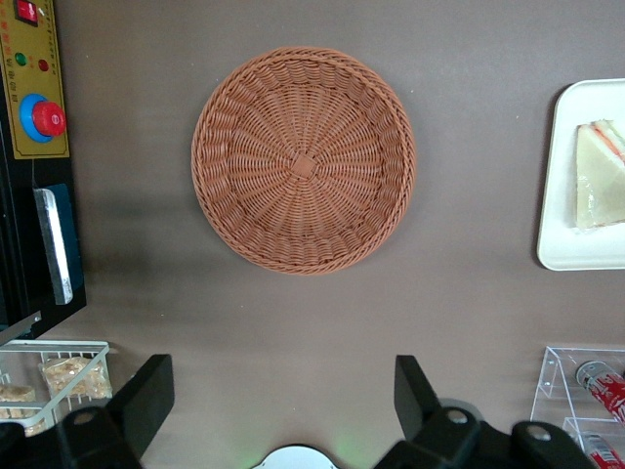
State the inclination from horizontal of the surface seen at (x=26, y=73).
89°
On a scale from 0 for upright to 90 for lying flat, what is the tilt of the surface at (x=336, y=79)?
29°
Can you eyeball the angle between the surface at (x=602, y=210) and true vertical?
17°
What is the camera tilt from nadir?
16°
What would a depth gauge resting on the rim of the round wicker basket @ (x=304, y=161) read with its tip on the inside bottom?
4.5 cm
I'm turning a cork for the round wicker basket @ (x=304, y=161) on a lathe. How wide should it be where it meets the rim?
27.2 cm
